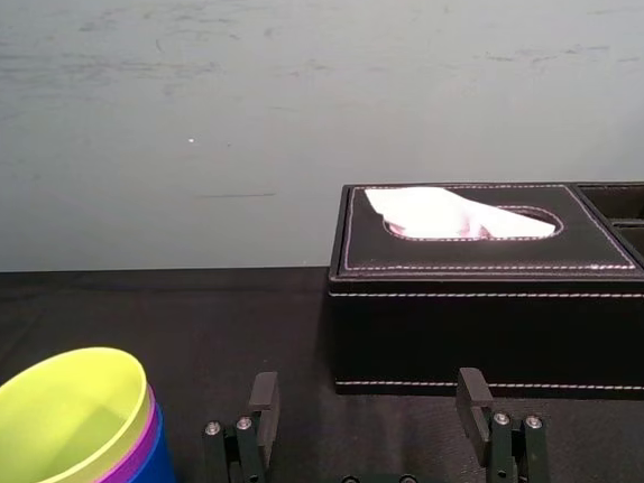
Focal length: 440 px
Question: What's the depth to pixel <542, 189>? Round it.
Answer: Maybe 32 cm.

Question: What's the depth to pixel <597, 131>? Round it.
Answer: Maybe 57 cm.

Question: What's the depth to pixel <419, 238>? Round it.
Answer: Maybe 27 cm.

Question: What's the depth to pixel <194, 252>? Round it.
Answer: Maybe 74 cm.

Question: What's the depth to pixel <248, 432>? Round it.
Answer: Maybe 15 cm.

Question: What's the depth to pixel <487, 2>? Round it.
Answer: Maybe 51 cm.

